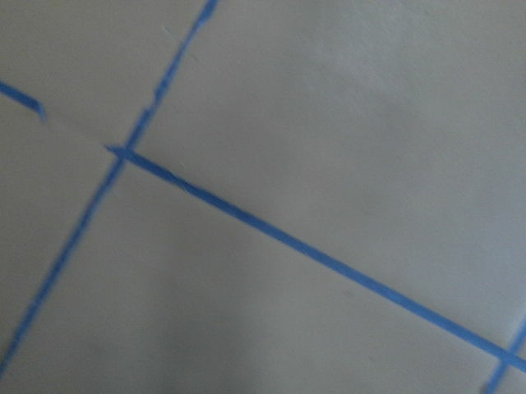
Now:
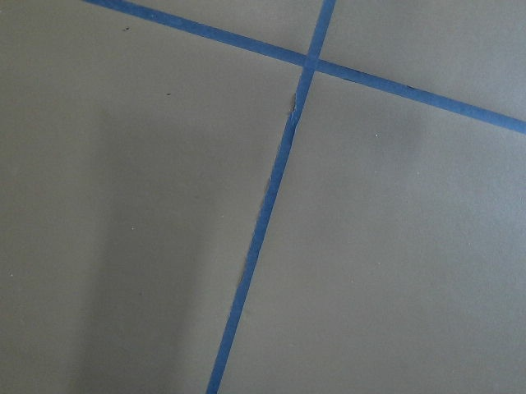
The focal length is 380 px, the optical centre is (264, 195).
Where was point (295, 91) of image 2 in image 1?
[491, 378]
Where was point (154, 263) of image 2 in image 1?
out of view
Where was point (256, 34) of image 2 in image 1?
[466, 319]
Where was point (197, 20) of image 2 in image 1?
[415, 297]
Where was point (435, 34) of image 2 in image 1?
out of view
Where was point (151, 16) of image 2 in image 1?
[374, 284]
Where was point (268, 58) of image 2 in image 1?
[472, 344]
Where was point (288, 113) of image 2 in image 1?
out of view
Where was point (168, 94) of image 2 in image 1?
[372, 357]
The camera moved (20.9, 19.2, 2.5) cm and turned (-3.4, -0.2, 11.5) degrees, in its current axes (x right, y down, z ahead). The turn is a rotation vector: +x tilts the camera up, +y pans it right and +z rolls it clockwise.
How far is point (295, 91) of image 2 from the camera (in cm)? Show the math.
Match in image 1: (491, 378)
Lens distortion: small
Without the rotation = (491, 378) rotated by (3.4, 0.2, -11.5) degrees = (517, 304)
Shift in x = 517 - 295 = 222 px
Pixels from centre = 517 - 264 = 253 px
Depth = (focal length · move right - pixels from centre · move ahead) / shift = (380 · 20.9 - 253 · 2.5) / 222 = (7942 - 632.5) / 222 = 7309.5 / 222 = 32.9 cm
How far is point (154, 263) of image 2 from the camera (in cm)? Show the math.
Match in image 1: out of view, so can't triangulate
Depth ≈ 33.9 cm
